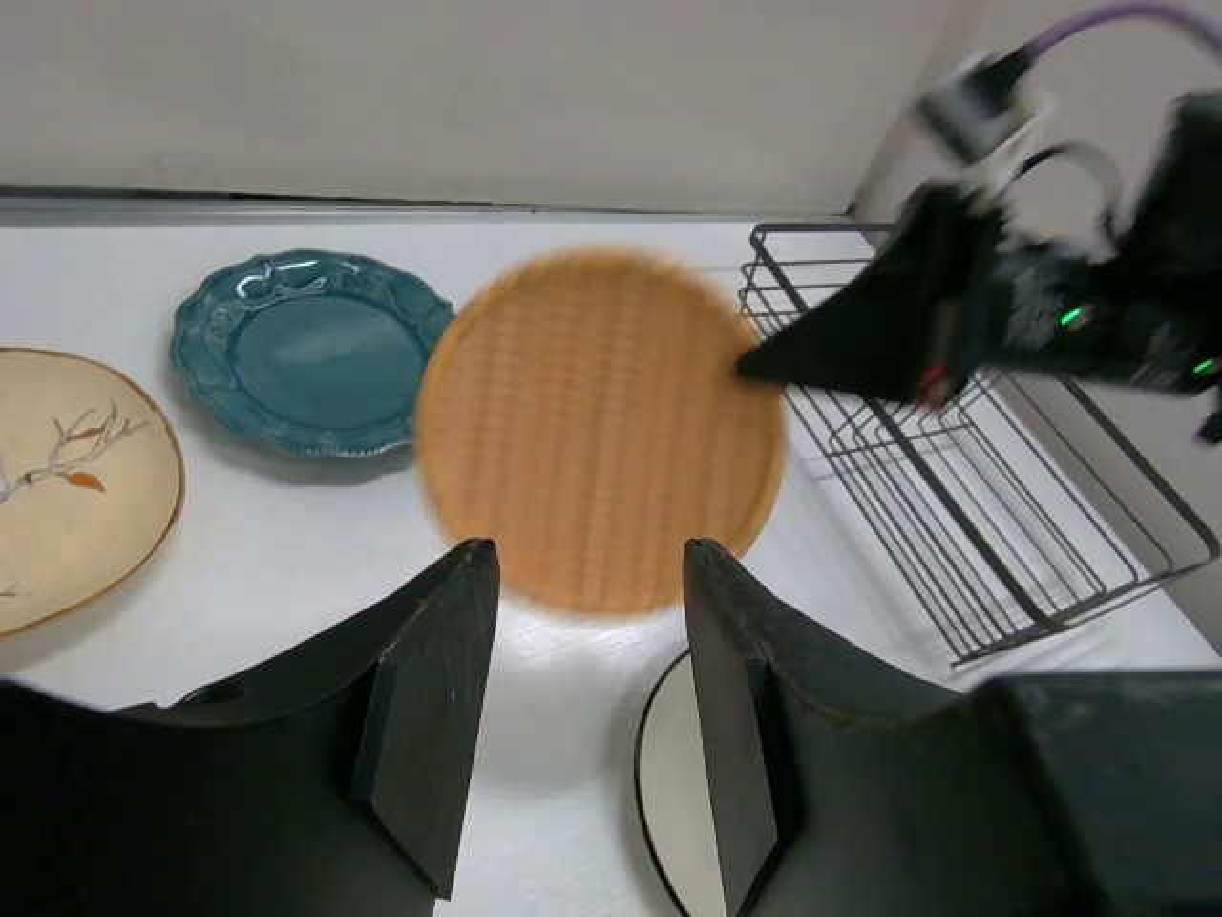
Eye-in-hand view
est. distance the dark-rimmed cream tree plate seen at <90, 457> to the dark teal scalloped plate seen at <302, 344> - 15.8 centimeters
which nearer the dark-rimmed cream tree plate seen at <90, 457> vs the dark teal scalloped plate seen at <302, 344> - the dark-rimmed cream tree plate
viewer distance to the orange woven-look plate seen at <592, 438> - 36.0 centimeters
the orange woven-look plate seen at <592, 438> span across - 15.5 centimeters
